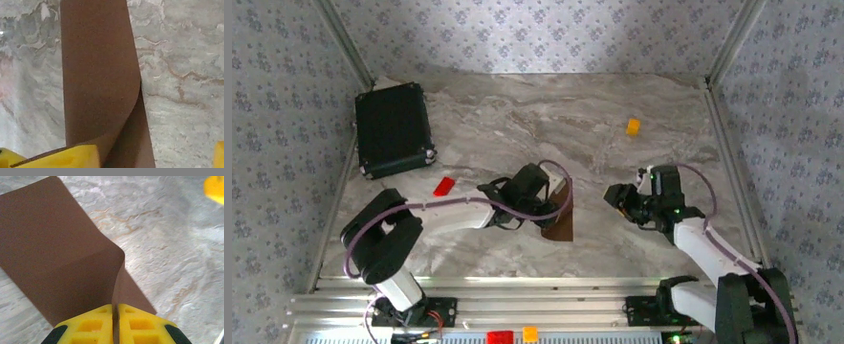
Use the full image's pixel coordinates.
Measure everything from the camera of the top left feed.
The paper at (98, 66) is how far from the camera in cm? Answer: I'd estimate 24.1cm.
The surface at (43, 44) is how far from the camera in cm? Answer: I'd estimate 32.8cm.
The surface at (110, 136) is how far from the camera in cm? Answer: I'd estimate 23.7cm.
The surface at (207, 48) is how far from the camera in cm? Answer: I'd estimate 15.5cm.
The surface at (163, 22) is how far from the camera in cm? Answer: I'd estimate 17.8cm.
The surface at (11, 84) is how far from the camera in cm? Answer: I'd estimate 43.7cm.
